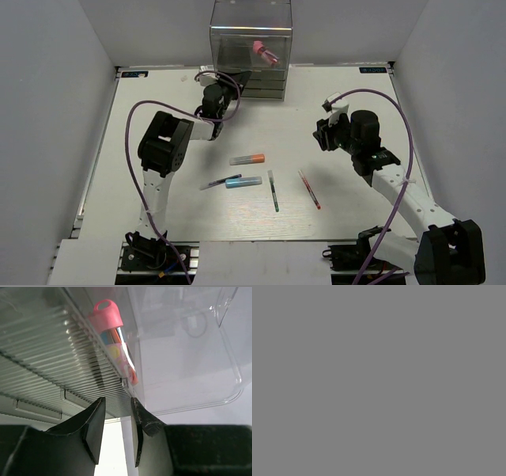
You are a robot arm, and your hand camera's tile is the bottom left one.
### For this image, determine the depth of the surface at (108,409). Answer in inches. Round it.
The surface at (108,409) sits about 8 in away.

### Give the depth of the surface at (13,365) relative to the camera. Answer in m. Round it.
The camera is 0.10 m from the surface at (13,365).

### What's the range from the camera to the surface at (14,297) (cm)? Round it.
I'd say 6 cm.

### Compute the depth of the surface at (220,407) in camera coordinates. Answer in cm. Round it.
Roughly 67 cm from the viewpoint.

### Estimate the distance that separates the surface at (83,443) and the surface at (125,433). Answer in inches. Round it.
Around 27 in.

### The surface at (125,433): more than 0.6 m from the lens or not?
Yes

